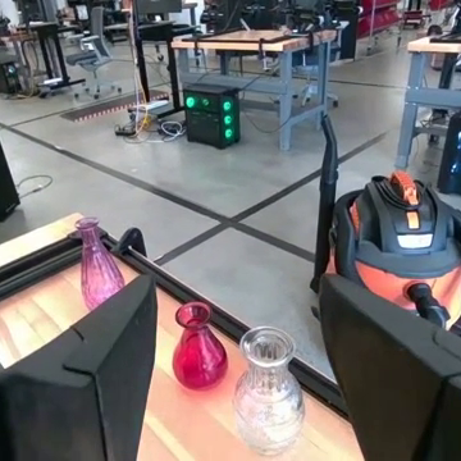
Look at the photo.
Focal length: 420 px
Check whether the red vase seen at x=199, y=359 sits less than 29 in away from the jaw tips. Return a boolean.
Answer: True
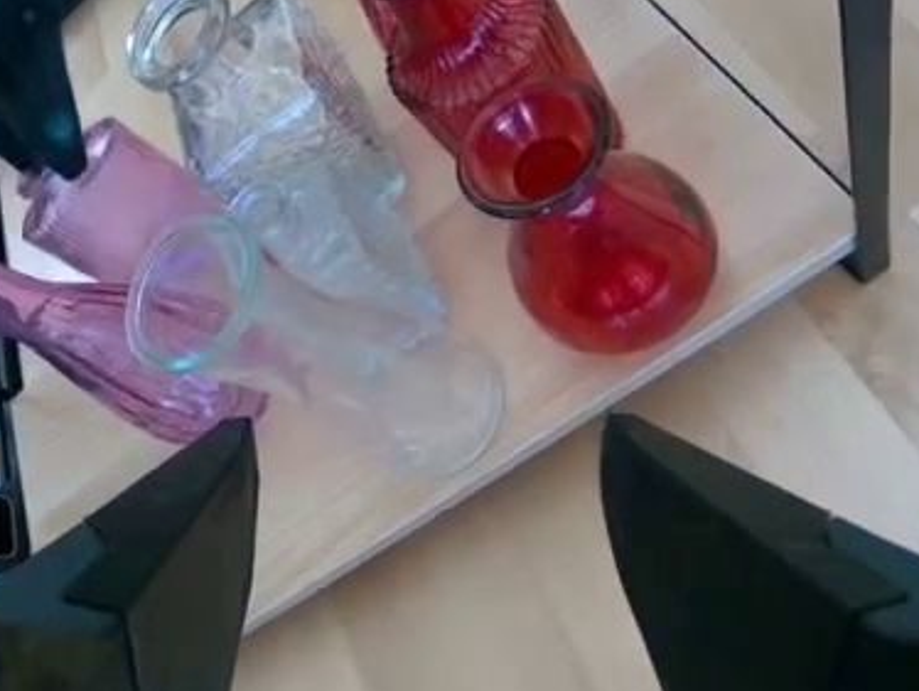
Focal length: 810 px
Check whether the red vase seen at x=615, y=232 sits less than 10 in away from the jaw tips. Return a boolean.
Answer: True
